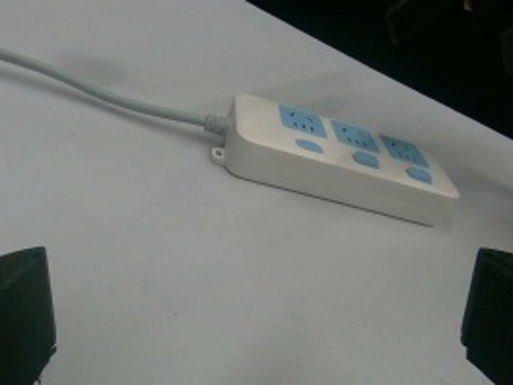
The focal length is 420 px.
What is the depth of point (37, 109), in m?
0.271
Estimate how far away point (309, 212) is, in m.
0.276
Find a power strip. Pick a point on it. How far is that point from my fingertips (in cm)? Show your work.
Where the fingertips would meet: pixel (255, 261), depth ~ 11.4 cm
Power strip: pixel (298, 150), depth ~ 27.1 cm
Forward = object depth - fingertip depth = 27.1 - 11.4 = 15.7 cm
Right of the fingertips ~ 4.1 cm
Down from the fingertips ~ -6.1 cm
Straight-line distance = sqrt(forward**2 + right**2 + down**2) = sqrt(15.7**2 + 4.1**2 + (-6.1)**2) = 17.3 cm
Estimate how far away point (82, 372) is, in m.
0.158
